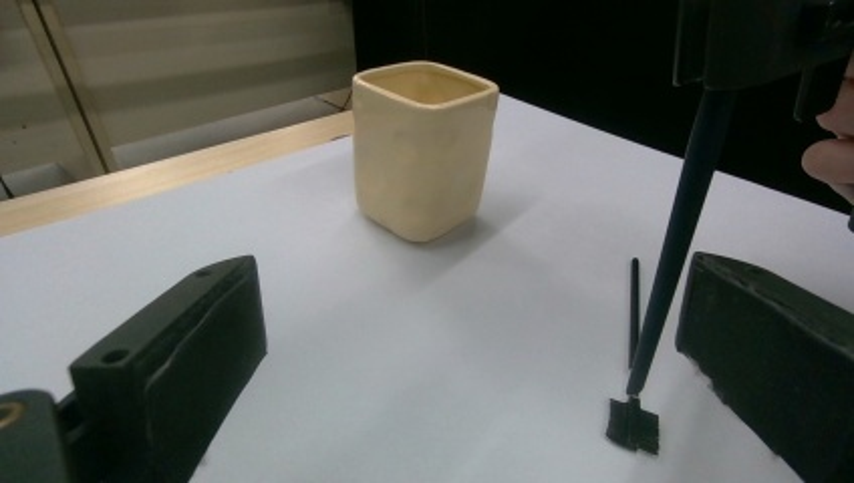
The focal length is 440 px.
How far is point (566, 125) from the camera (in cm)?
55.7
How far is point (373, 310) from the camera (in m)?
0.276
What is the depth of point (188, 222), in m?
0.333
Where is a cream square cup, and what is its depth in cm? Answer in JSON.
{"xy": [409, 196], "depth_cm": 30.1}
